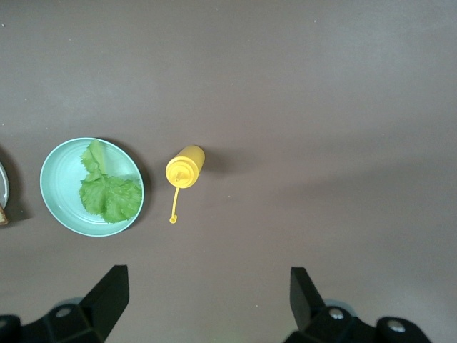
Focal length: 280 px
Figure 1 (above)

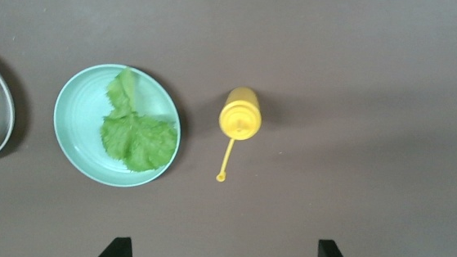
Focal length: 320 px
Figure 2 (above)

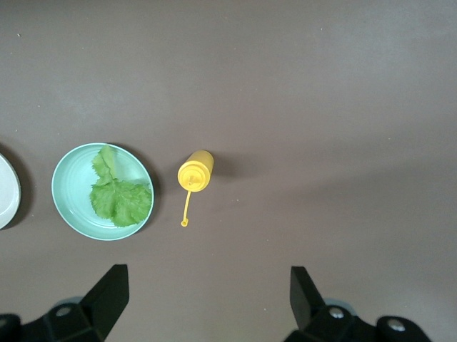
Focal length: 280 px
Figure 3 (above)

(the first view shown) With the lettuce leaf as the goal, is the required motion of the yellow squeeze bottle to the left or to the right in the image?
left

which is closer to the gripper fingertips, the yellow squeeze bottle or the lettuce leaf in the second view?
yellow squeeze bottle

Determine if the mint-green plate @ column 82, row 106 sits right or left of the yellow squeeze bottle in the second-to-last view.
left

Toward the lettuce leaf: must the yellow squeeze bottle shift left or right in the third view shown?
left

